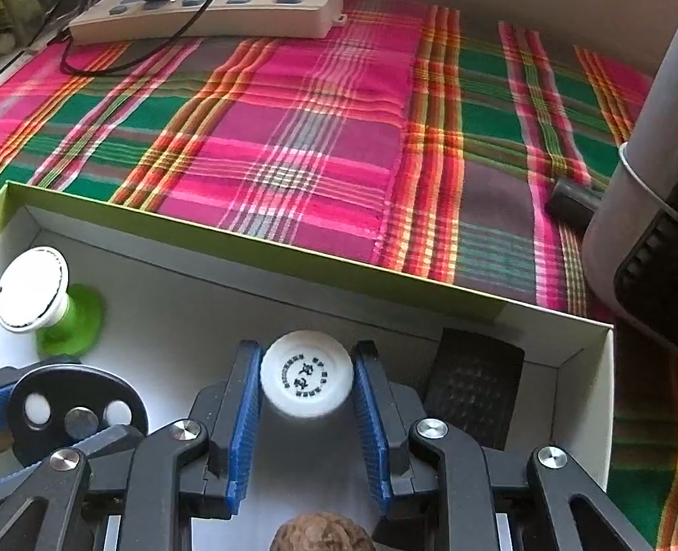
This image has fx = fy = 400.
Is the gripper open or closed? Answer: The gripper is partly open, with its fingers apart on either side of a white round object.
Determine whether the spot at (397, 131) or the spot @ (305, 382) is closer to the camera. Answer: the spot @ (305, 382)
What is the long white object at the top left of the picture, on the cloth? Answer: A power strip
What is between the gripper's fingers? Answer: A round white cap with black markings
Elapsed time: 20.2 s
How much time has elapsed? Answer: 20.2 s
